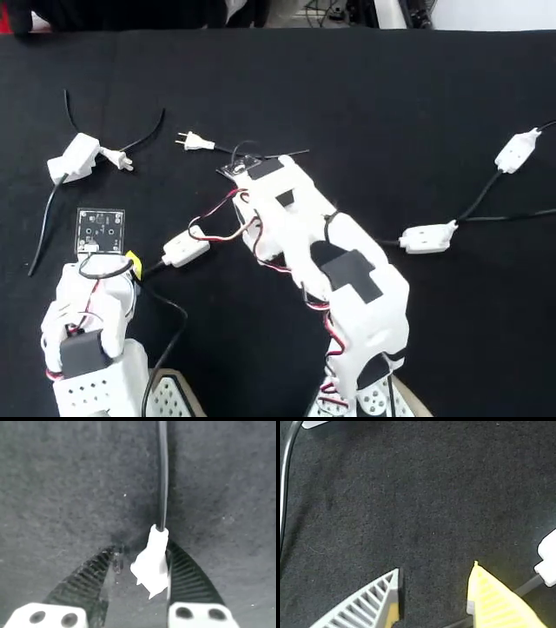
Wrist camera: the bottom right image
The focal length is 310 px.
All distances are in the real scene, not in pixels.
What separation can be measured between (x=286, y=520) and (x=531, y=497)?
0.442ft

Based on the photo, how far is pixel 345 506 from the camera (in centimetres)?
17.7

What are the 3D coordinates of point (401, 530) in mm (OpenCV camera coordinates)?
(-8, 3, 165)

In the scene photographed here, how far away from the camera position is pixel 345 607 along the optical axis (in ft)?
0.33

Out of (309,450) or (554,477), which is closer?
(554,477)

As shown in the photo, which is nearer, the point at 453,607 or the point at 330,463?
the point at 453,607

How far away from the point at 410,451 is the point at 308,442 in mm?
67

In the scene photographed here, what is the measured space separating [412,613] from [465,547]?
4.1cm

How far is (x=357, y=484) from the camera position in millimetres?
179

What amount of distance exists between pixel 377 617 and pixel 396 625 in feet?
0.18

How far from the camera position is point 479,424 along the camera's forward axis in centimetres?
17.5

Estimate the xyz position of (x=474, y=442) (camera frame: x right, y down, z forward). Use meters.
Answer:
(0.031, -0.045, 0.172)

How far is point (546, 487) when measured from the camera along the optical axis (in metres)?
0.15

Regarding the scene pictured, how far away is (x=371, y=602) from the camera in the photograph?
4.23 inches

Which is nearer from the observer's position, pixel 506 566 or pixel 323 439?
pixel 506 566

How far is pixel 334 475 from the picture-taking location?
18.5cm

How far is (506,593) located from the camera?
0.356 feet

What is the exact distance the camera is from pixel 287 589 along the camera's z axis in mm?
168

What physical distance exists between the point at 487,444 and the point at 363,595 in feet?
0.35

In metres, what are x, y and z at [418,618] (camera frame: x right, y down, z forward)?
(0.000, 0.045, 0.148)

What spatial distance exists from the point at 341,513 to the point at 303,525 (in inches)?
0.90
